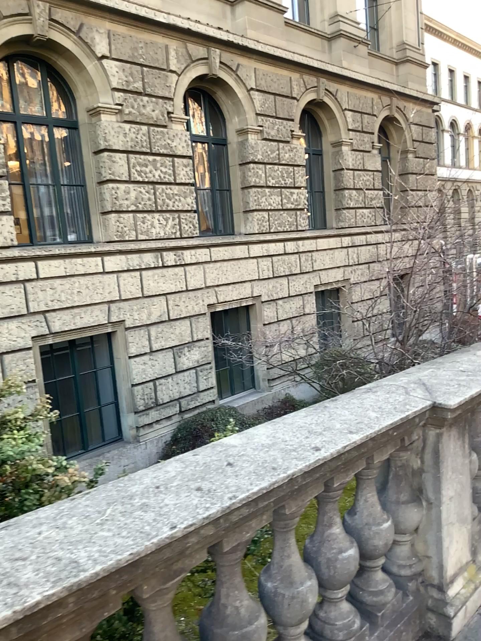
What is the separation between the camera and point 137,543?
3.57ft

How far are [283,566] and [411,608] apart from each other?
867 mm

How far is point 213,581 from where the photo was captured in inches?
80.0

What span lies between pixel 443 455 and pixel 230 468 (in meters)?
1.17

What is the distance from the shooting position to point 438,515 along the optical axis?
2.25 meters

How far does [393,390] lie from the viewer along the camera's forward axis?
2162 millimetres

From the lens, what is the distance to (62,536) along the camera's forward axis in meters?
1.10

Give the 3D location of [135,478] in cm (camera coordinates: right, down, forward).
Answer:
(-27, 42, 136)

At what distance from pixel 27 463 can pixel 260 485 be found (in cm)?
102

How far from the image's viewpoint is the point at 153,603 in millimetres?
1305

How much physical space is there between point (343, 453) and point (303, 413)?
321 millimetres

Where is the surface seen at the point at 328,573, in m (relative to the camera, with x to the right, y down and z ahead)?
(0.32, 0.93, 1.90)

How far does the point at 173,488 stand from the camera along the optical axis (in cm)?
130

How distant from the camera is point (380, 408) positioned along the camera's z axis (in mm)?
1971

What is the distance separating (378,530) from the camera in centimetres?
208

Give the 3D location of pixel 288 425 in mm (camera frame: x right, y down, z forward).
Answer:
(166, 382, 1803)
